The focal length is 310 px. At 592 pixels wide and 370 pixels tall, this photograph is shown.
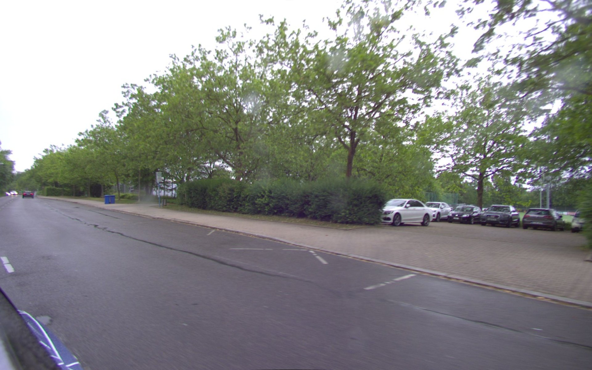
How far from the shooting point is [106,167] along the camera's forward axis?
4242 centimetres

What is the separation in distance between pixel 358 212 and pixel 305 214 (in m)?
3.89

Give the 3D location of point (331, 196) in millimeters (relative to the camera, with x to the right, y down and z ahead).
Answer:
(1909, 578, 14460)

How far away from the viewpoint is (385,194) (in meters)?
14.2

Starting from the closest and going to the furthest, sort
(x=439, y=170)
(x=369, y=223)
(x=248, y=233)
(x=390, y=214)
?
1. (x=248, y=233)
2. (x=369, y=223)
3. (x=390, y=214)
4. (x=439, y=170)

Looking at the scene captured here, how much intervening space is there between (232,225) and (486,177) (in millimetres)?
22646

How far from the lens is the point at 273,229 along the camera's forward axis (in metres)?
13.3

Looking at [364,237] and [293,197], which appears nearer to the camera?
[364,237]

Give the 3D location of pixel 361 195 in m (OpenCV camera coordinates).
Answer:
(3.05, 0.49, 13.34)

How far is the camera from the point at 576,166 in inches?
773

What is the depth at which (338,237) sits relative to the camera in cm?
1118

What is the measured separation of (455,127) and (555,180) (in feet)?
26.0

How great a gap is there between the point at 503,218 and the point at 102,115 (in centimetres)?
4883

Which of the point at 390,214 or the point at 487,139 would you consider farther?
the point at 487,139

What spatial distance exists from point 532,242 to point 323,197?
802cm

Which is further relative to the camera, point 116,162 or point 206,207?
point 116,162

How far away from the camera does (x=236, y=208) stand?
2103 cm

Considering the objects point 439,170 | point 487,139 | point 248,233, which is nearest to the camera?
point 248,233

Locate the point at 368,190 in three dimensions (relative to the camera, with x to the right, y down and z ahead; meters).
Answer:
(3.44, 0.26, 13.64)

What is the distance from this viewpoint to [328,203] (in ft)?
47.7

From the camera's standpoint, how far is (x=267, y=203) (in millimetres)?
18021

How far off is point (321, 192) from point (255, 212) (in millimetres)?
6024

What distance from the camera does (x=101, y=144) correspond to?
4196cm
